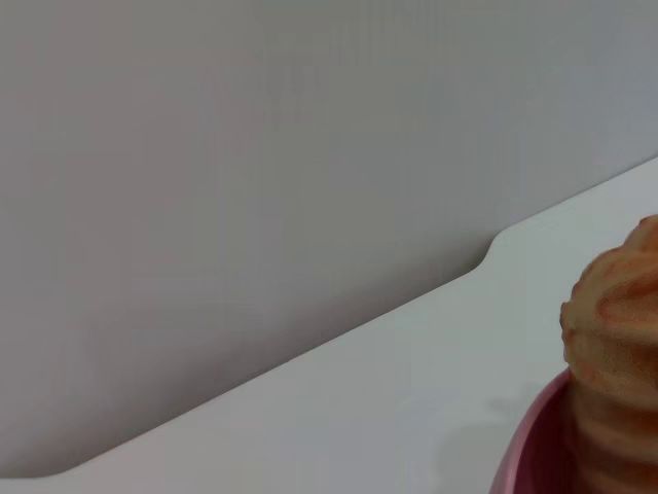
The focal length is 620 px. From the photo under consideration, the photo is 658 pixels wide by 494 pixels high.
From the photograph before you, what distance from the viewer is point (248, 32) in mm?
312

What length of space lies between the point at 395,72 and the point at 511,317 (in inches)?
7.33

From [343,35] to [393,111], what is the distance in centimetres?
6.4

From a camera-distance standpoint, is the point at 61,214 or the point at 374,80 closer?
the point at 61,214

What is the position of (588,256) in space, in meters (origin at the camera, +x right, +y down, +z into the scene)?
(0.202, 0.005, 0.480)

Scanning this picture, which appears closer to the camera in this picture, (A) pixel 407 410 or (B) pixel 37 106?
(B) pixel 37 106

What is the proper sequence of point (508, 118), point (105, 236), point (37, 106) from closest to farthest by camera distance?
point (37, 106), point (105, 236), point (508, 118)

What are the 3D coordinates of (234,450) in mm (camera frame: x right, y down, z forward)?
(-51, 118, 369)

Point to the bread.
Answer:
(616, 341)

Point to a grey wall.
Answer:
(258, 154)

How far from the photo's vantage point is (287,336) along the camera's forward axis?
442 millimetres

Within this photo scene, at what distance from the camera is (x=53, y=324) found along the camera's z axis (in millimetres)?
340

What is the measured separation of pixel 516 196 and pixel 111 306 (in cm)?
31.6

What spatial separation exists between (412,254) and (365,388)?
0.118m

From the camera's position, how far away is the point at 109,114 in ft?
0.976

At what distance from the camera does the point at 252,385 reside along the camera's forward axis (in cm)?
40.7

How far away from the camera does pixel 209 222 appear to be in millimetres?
358

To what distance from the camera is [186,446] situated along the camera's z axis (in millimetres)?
374

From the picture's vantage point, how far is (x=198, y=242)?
36.2 centimetres
